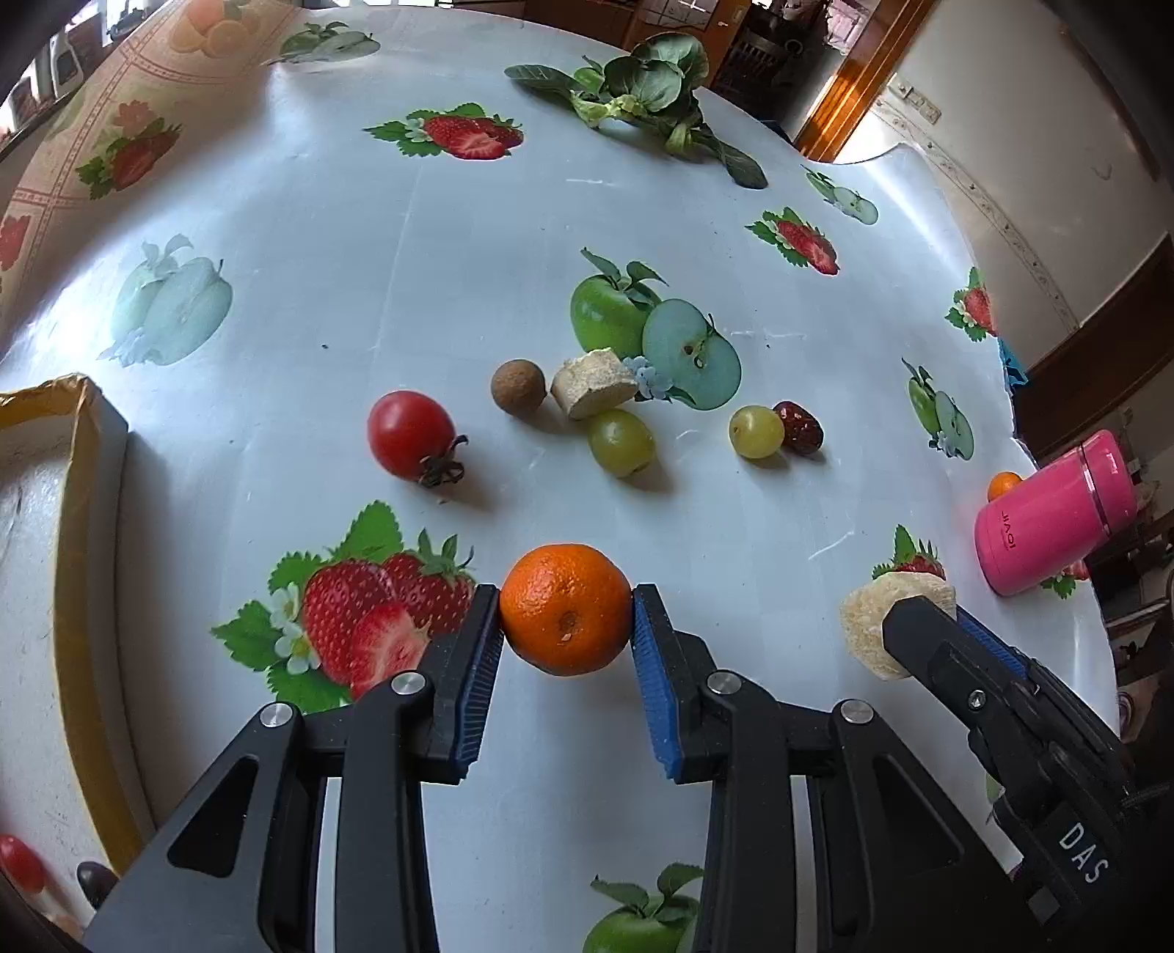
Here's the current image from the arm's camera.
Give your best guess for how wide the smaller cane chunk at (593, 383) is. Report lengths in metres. about 0.030 metres
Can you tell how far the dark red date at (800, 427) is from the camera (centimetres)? about 19.4 centimetres
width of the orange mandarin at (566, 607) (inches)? about 1.3 inches
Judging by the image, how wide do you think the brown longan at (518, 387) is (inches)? about 0.8 inches
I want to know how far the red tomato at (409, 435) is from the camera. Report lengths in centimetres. about 13.8 centimetres
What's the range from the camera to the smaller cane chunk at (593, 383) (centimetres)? about 16.0 centimetres
